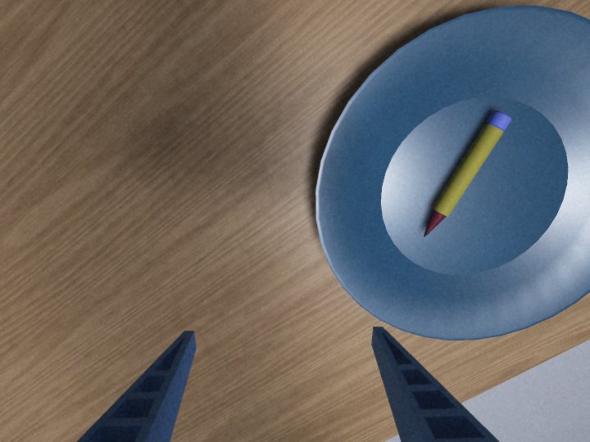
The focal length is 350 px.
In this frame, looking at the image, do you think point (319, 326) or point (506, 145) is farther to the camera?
point (319, 326)

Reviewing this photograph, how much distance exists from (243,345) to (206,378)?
57 mm

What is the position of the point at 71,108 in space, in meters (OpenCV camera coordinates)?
(-0.167, -0.084, 0.260)

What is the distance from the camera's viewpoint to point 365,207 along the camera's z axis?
0.907ft

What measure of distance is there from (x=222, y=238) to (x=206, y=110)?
4.09 inches

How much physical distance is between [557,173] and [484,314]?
0.420ft

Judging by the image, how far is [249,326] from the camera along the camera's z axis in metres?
0.33

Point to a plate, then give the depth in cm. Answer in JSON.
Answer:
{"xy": [509, 205], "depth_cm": 27.9}

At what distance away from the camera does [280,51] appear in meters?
0.25

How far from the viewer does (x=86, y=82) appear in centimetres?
25.4

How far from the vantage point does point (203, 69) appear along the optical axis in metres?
0.25

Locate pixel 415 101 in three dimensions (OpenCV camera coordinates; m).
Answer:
(0.086, -0.086, 0.248)

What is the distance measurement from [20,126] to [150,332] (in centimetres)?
20.3

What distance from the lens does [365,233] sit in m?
0.28

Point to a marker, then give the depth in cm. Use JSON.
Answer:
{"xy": [468, 168], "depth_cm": 25.6}

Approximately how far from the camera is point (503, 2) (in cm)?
23.5

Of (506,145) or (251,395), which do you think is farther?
(251,395)

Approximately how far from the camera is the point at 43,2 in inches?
9.33

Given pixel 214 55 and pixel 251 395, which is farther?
pixel 251 395
